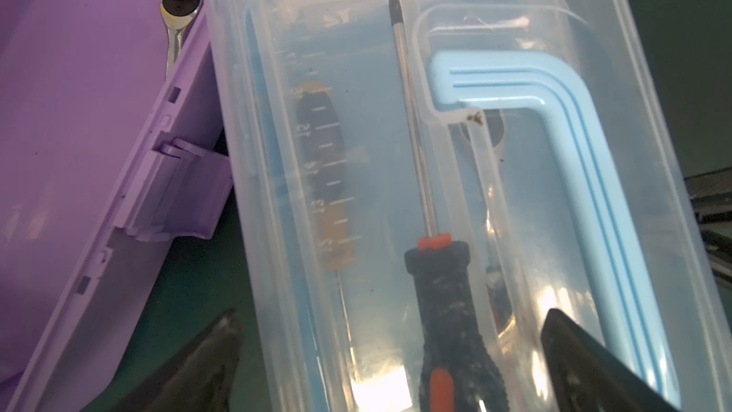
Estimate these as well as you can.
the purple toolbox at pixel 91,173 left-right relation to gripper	Left.
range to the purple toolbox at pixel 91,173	19.1 cm.
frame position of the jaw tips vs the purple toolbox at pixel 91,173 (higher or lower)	Lower.
